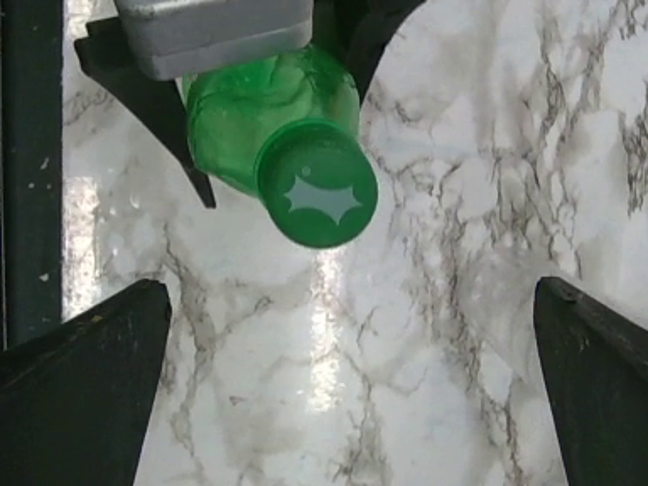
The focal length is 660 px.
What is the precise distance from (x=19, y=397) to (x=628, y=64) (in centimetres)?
43.8

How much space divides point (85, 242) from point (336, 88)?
247 millimetres

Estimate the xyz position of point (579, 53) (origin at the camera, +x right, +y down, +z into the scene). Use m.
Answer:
(0.169, -0.126, 0.420)

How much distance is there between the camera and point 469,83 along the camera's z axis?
1.369 feet

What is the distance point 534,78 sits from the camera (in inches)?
16.59

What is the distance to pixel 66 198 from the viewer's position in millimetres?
408

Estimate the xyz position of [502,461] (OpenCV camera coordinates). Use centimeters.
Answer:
(13.2, 16.2, 49.0)

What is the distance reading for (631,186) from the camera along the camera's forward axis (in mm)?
448

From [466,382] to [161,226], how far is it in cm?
23.5

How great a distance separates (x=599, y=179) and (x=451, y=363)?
165 millimetres

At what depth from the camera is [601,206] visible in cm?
44.9

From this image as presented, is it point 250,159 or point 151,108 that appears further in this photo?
point 151,108

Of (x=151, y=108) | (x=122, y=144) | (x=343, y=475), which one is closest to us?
(x=151, y=108)

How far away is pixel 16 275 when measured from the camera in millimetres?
428

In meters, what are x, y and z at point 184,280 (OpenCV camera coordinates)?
(-0.087, 0.023, 0.429)

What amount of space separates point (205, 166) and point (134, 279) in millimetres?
222

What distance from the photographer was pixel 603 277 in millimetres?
463

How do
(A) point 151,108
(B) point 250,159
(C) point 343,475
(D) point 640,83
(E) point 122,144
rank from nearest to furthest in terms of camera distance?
(B) point 250,159
(A) point 151,108
(E) point 122,144
(D) point 640,83
(C) point 343,475

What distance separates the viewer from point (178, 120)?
24.2 cm

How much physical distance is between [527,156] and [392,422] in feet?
0.681

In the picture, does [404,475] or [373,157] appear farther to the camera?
[404,475]

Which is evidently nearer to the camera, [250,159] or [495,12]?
[250,159]

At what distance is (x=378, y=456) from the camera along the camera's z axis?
1.562 ft
